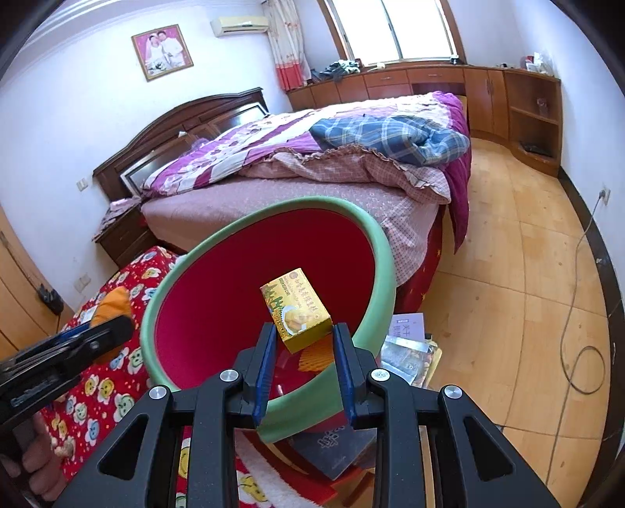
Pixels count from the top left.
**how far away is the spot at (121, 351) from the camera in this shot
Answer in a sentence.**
Relative to the camera, the spot at (121, 351) sits at a depth of 0.216 meters.

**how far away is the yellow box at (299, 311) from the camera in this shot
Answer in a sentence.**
Relative to the camera, the yellow box at (299, 311) sits at a depth of 0.122 meters.

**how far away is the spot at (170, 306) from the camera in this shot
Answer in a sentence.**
Relative to the camera, the spot at (170, 306) sits at a depth of 0.239 meters.

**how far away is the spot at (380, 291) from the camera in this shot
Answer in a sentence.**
Relative to the camera, the spot at (380, 291) sits at a depth of 0.151 meters.

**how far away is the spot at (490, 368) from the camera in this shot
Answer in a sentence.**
Relative to the camera, the spot at (490, 368) sits at a depth of 0.510 meters.

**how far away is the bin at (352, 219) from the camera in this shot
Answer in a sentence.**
Relative to the camera, the bin at (352, 219) sits at a depth of 0.218 meters.

